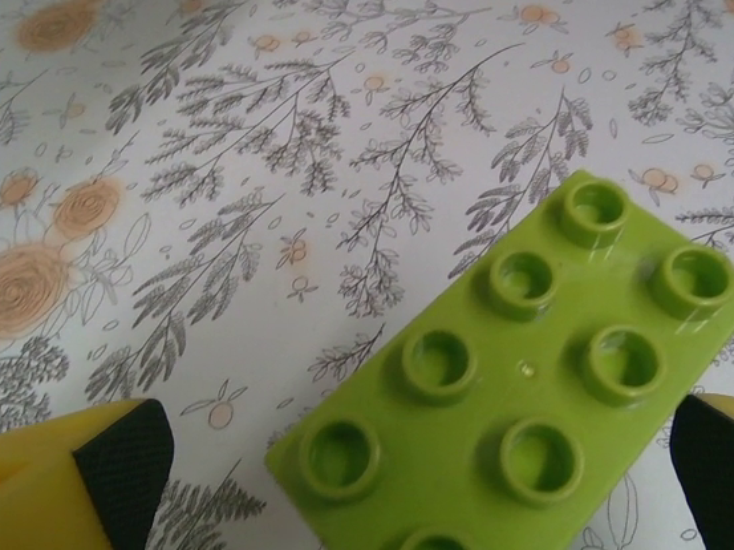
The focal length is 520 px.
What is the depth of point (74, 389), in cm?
17.8
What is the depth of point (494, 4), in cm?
27.6
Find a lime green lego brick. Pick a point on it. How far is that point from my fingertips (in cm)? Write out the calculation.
Where the fingertips would meet: at (419, 421), depth ≈ 9.4 cm
Lime green lego brick: at (489, 429), depth ≈ 6.2 cm
Forward = object depth − fingertip depth = 6.2 − 9.4 = -3.2 cm
Right of the fingertips ≈ 0.8 cm
Down from the fingertips ≈ -1.1 cm
Distance = √(forward² + right² + down²) = √((-3.2)² + 0.8² + (-1.1)²) = 3.5 cm
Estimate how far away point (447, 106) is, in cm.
23.8
